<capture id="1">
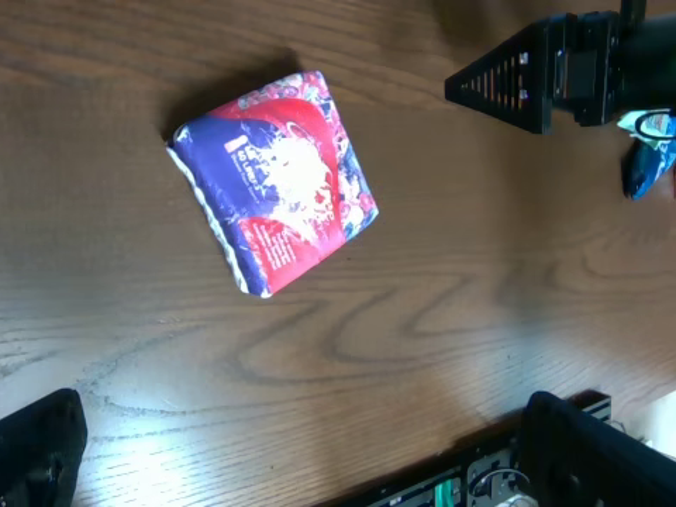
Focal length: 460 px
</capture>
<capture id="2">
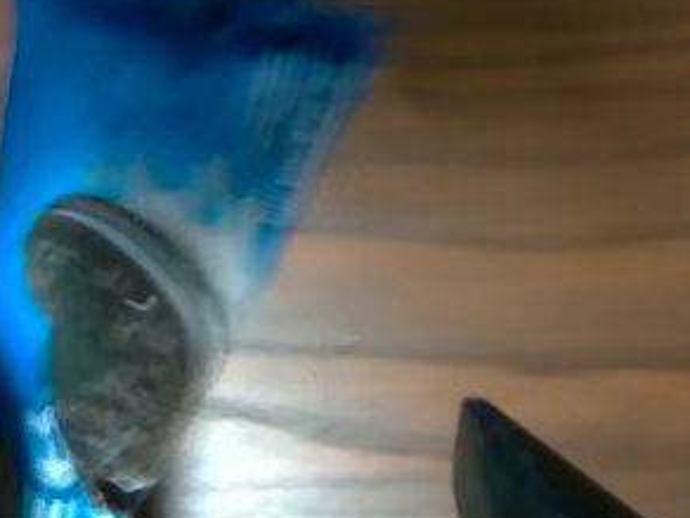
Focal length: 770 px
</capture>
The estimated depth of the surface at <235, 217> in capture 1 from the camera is 0.315 meters.
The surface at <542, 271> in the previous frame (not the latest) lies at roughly 0.601 meters from the camera.
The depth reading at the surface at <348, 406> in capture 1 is 0.453 meters.
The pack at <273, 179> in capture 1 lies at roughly 0.322 meters from the camera.
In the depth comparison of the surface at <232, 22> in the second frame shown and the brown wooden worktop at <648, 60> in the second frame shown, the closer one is the surface at <232, 22> in the second frame shown.
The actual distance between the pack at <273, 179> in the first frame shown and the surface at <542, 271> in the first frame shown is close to 0.419 meters.
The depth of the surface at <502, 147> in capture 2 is 0.152 meters.
